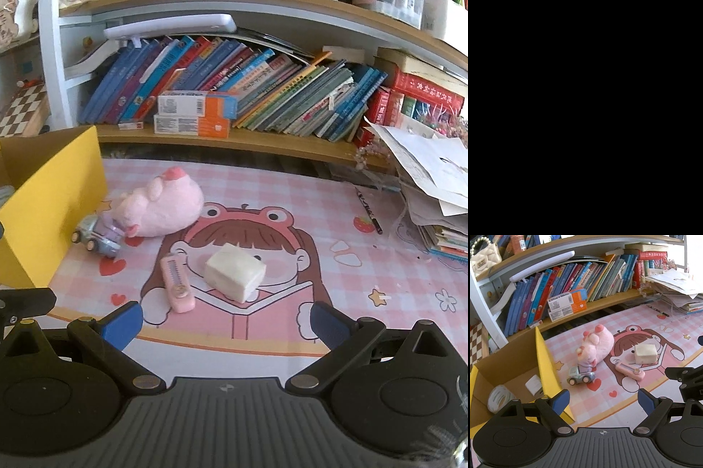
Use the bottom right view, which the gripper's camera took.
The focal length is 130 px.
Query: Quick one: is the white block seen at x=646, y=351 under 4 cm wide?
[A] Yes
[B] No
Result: B
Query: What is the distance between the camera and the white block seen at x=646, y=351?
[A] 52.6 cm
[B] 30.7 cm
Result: B
